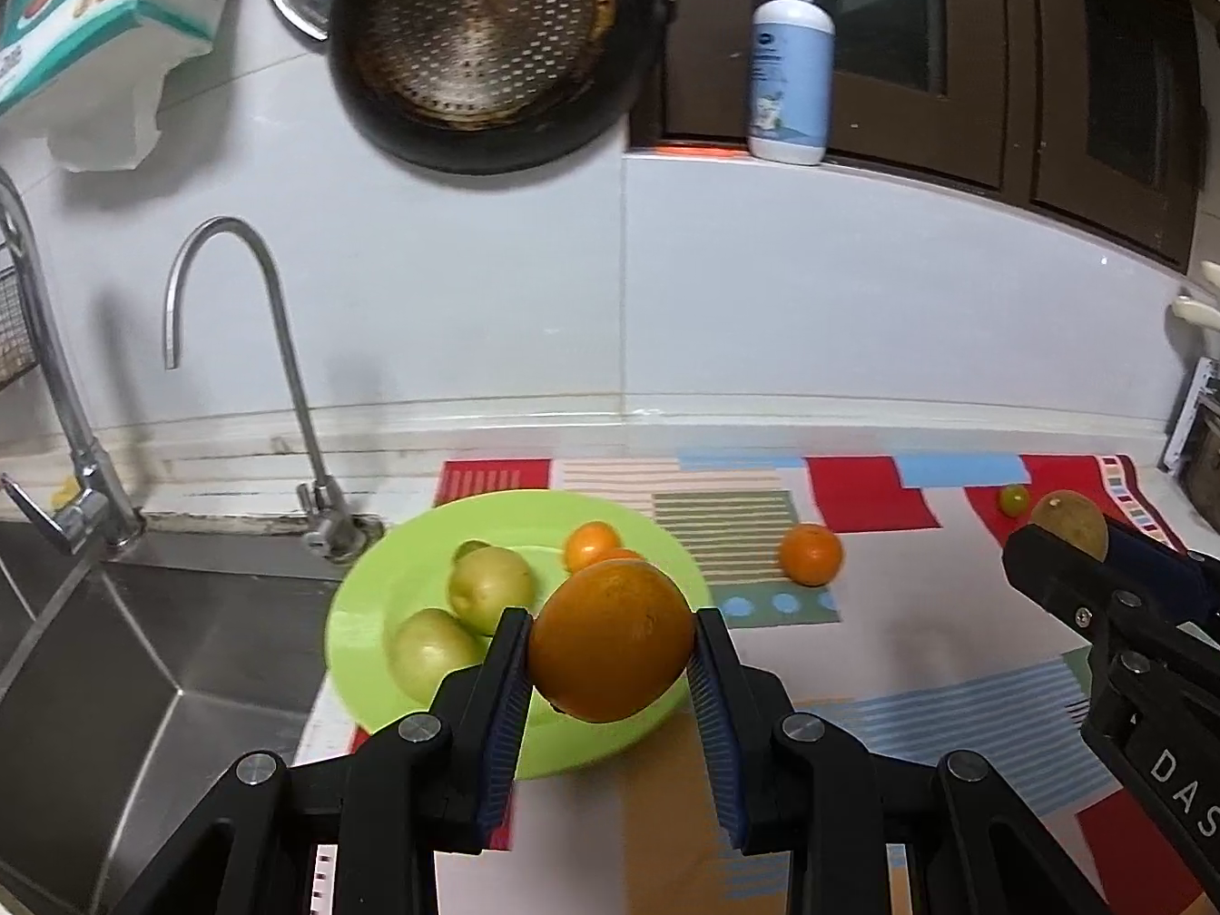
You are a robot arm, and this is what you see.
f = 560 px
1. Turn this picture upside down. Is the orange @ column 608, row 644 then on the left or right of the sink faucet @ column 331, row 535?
Left.
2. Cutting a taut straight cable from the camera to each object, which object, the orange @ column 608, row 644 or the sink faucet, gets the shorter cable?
The orange.
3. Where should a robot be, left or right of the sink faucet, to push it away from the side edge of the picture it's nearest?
Left.
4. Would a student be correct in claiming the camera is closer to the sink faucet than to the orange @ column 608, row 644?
No.
